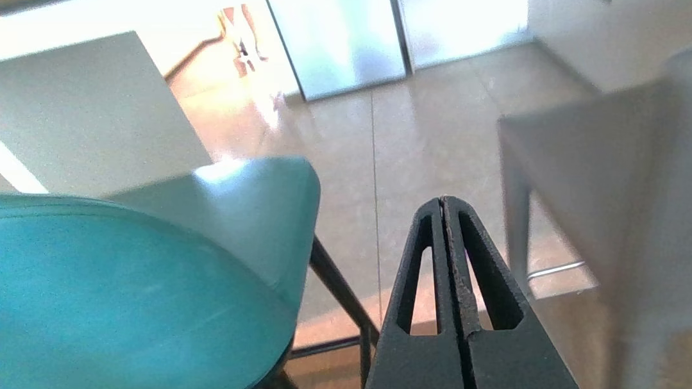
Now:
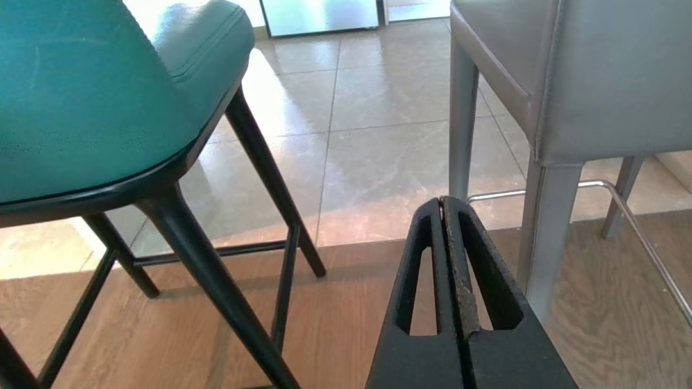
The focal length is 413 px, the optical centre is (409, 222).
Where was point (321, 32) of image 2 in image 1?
[352, 89]
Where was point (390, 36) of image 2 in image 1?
[419, 85]
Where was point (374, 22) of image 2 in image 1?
[401, 73]
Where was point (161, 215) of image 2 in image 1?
out of view
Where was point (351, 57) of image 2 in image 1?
[384, 113]
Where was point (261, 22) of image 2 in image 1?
[294, 87]
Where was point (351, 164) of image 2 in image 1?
[401, 233]
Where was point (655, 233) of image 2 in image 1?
out of view
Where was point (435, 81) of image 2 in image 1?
[471, 131]
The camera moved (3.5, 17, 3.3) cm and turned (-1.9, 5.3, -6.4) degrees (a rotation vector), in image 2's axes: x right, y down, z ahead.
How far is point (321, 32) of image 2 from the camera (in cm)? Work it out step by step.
Match in image 1: (352, 89)
Lens distortion: small
With the camera's turn undone = (352, 89) rotated by (1.9, -5.3, 6.4) degrees = (328, 64)
Shift in y = 64 - 32 = 32 px
Pixels from centre = 64 - 222 = -158 px
Depth = (focal length · move down - pixels from centre · move ahead) / shift = (413 · 17 - (-158) · 3.3) / 32 = (7021 - (-521.4)) / 32 = 7542.4 / 32 = 235.7 cm
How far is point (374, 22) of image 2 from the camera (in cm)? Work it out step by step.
Match in image 1: (401, 73)
Lens distortion: small
With the camera's turn undone = (401, 73) rotated by (1.9, -5.3, 6.4) degrees = (380, 55)
Shift in y = 55 - 22 = 33 px
Pixels from centre = 55 - 222 = -167 px
Depth = (focal length · move down - pixels from centre · move ahead) / shift = (413 · 17 - (-167) · 3.3) / 33 = (7021 - (-551.1)) / 33 = 7572.1 / 33 = 229.5 cm
